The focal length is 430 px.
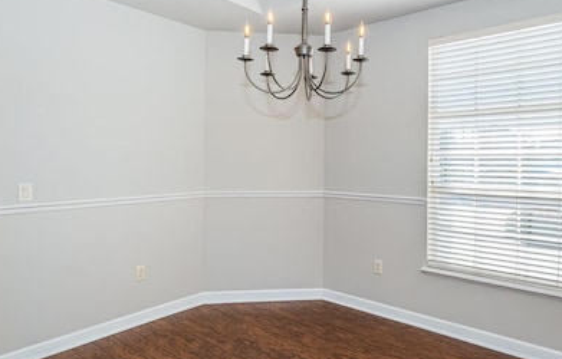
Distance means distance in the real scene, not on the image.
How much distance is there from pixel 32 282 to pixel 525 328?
3333 millimetres

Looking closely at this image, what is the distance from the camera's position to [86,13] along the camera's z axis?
318 cm

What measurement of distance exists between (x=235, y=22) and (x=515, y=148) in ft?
8.02

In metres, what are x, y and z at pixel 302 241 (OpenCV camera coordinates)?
(0.22, 0.59, 4.09)

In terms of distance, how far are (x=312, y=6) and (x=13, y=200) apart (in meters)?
2.44

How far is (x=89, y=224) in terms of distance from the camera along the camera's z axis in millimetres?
3273

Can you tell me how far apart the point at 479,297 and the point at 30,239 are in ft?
10.3

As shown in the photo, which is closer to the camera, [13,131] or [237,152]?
[13,131]

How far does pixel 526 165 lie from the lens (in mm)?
2769

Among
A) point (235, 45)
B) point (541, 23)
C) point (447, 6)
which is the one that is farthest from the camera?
point (235, 45)

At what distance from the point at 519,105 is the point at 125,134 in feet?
9.57

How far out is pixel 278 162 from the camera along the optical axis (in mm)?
4027

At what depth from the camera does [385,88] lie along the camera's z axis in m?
3.55

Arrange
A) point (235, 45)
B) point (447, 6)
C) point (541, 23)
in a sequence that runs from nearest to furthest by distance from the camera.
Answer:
point (541, 23), point (447, 6), point (235, 45)

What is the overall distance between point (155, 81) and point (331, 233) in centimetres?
206

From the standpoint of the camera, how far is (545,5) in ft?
8.62

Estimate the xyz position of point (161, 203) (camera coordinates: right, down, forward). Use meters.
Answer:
(-0.99, 0.20, 3.71)

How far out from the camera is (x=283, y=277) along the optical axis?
4086 mm

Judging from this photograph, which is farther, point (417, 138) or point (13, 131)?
point (417, 138)

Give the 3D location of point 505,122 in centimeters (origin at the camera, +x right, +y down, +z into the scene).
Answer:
(157, -40, 285)

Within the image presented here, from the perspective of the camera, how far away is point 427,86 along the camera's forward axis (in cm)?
327

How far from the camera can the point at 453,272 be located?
10.4 feet

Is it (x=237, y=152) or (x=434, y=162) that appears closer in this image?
(x=434, y=162)
